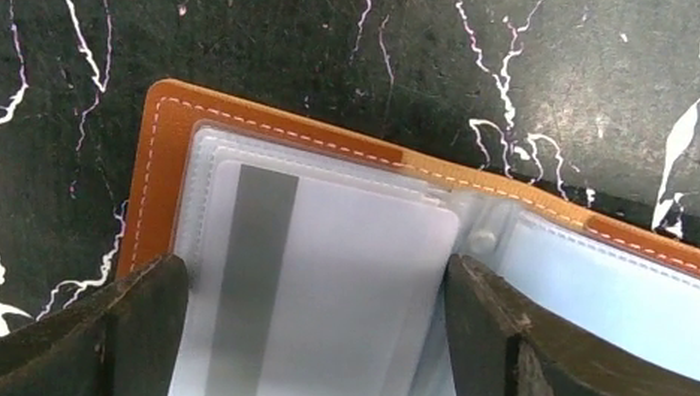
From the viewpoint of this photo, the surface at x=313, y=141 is 14.3 centimetres away.
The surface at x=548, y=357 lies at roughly 8.4 centimetres from the camera.
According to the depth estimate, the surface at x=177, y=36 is 13.9 centimetres from the camera.
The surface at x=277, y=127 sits 14.3 centimetres from the camera.
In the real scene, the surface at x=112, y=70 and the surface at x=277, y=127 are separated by 3.9 centimetres, point to point.
